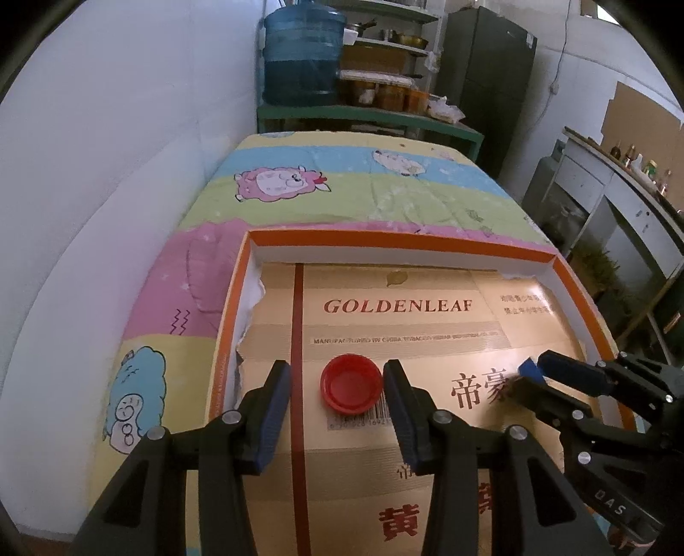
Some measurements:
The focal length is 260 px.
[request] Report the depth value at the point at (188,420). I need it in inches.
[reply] About 4.6 in from the camera.
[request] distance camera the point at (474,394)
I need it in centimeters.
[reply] 13.5 cm from the camera.
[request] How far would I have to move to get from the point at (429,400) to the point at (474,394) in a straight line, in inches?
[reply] Estimated: 2.8 in.
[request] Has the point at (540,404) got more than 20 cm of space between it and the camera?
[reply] No
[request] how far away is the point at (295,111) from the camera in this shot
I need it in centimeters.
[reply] It's about 66.4 cm away.
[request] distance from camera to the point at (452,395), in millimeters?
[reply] It's about 134 mm away.
